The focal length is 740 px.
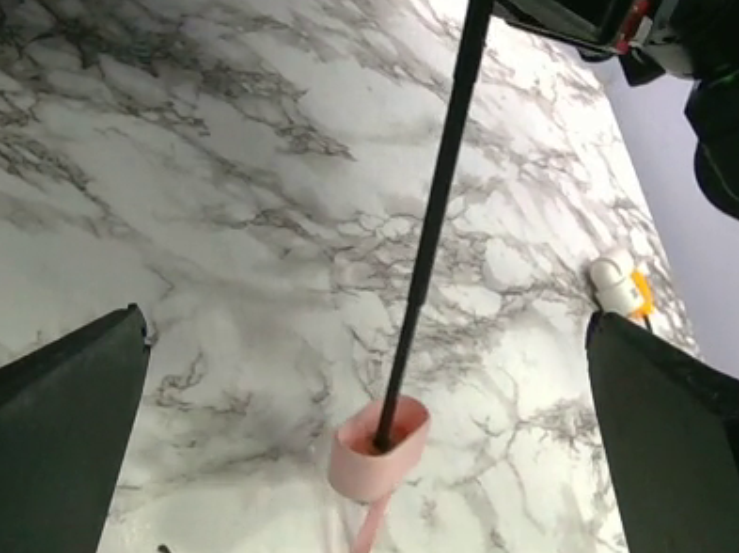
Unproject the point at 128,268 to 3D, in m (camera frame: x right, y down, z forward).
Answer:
(-0.112, -0.004, 0.346)

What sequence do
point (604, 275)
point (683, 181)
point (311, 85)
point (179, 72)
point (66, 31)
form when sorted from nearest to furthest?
point (66, 31), point (179, 72), point (311, 85), point (604, 275), point (683, 181)

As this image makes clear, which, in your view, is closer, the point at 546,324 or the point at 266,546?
the point at 266,546

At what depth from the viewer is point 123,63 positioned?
393 mm

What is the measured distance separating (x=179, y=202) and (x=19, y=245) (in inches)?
3.54

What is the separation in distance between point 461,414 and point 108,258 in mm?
248

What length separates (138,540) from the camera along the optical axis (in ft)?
0.985

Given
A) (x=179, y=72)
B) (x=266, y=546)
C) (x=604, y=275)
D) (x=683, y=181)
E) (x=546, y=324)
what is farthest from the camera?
(x=683, y=181)

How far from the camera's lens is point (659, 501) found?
0.364 feet

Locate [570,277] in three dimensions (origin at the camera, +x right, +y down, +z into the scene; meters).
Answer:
(0.189, 0.001, 0.685)

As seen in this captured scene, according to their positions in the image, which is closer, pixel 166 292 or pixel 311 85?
pixel 166 292

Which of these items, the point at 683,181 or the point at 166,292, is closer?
the point at 166,292

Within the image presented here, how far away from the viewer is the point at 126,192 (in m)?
0.362

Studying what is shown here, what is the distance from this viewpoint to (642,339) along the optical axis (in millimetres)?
121

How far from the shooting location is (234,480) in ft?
1.122

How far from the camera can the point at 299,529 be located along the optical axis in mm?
357

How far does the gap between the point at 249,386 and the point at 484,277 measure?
0.849 ft

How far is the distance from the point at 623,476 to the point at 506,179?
1.850ft

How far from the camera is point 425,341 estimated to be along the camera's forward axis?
1.597 ft

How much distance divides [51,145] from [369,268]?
20.5 cm

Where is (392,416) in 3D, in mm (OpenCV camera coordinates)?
(10, 60, 320)

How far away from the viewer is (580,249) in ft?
2.383

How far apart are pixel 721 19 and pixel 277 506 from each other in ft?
0.963
